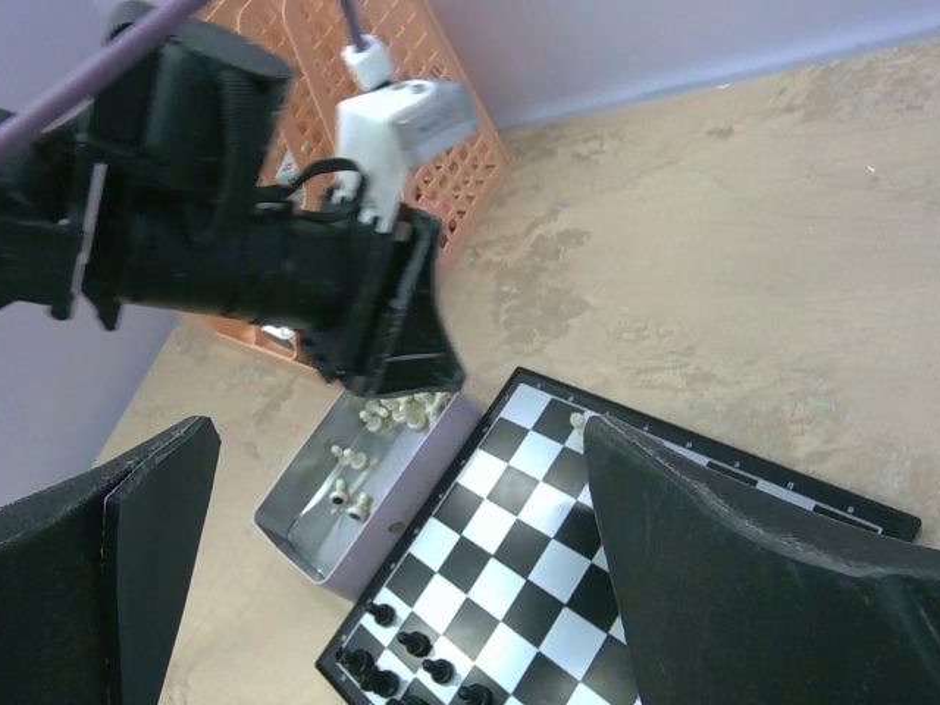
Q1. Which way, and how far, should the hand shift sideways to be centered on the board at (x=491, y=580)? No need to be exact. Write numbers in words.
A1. right by six centimetres

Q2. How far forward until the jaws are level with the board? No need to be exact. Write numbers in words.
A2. eight centimetres

